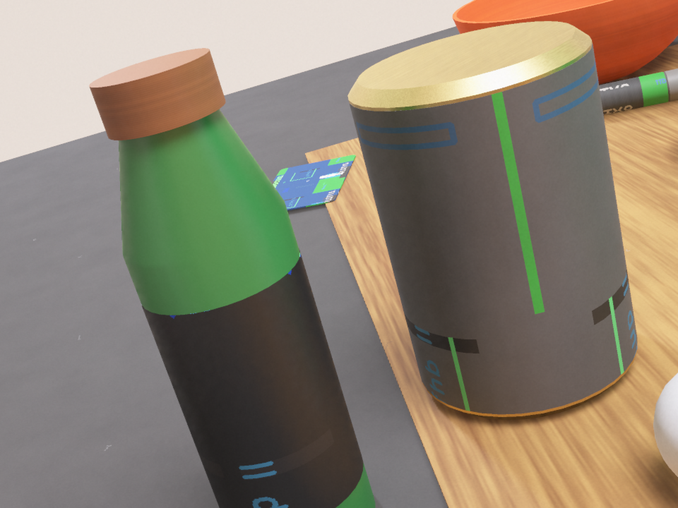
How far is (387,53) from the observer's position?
915mm

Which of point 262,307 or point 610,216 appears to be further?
point 610,216

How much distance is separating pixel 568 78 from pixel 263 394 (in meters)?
0.118

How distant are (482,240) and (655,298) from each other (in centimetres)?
10.7

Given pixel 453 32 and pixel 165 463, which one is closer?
pixel 165 463

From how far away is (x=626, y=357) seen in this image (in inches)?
11.08

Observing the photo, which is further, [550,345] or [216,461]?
[550,345]

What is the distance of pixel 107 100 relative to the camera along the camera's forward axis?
0.205 meters

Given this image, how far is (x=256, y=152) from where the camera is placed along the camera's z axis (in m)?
0.684

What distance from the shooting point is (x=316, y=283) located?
0.425 metres

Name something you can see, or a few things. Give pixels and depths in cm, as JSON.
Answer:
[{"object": "can", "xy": [501, 216], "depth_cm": 24.9}]

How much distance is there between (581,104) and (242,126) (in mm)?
556

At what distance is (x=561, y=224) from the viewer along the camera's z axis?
253mm

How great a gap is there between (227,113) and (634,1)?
42.1 cm

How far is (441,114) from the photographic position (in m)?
0.240

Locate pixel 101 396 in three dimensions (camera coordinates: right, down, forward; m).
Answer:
(-0.100, 0.060, 0.375)

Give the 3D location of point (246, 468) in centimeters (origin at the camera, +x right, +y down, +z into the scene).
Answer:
(-2.4, 5.6, 23.3)

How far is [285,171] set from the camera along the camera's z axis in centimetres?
60.5
